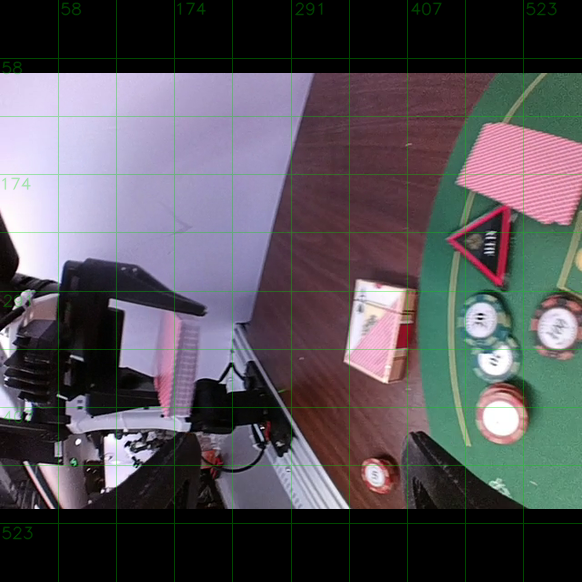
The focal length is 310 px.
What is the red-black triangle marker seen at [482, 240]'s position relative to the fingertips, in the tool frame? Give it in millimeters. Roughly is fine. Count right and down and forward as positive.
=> (+138, -40, +136)
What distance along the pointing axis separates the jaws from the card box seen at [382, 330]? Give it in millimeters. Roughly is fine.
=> 179
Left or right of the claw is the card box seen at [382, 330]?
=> right
